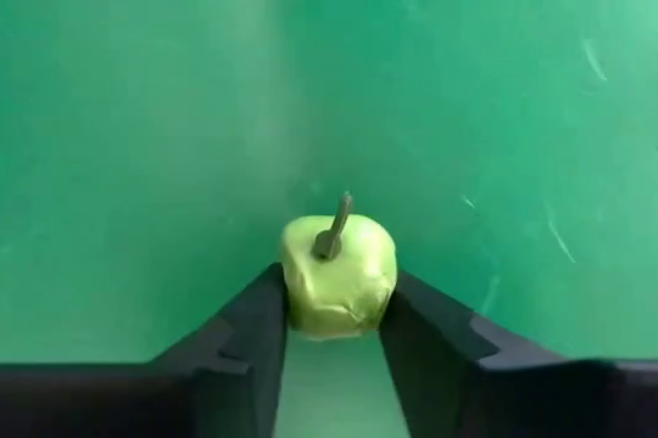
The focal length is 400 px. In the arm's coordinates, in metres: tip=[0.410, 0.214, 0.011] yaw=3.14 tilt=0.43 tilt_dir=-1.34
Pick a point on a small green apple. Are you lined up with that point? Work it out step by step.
Small green apple: at (339, 274)
Where the gripper would land: (342, 287)
Offset right in the picture: about -0.001 m
Offset up in the picture: about 0.006 m
Picture right, in the arm's axes = (cos(yaw), sin(yaw)) = (cos(3.14), sin(3.14)) = (-1.000, 0.002)
Picture up, in the arm's axes = (-sin(yaw), cos(yaw)) = (-0.002, -1.000)
Move = offset right * picture right + offset up * picture up = -0.001 * (-1.000, 0.002) + 0.006 * (-0.002, -1.000) = (0.001, -0.006) m
New position = tip + move = (0.410, 0.214) + (0.001, -0.006) = (0.411, 0.208) m
Distance to move = sqrt(0.001^2 + (-0.006)^2) = 0.006 m
Lined up (within 0.02 m)? 0.006 < 0.02, so yes
